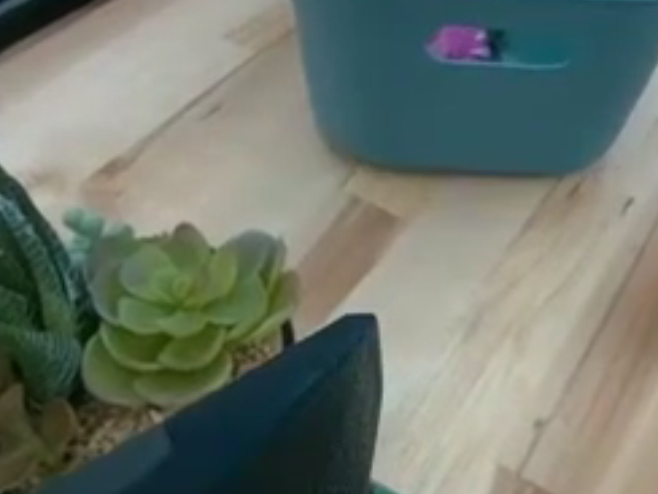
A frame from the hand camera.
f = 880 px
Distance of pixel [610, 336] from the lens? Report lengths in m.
about 0.366 m
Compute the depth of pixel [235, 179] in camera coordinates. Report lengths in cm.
about 42.5 cm
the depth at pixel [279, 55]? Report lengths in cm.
about 48.5 cm
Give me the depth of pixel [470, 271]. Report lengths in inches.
about 15.3 in
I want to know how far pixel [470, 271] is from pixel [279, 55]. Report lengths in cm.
about 17.4 cm
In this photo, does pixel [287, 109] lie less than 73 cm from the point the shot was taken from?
yes
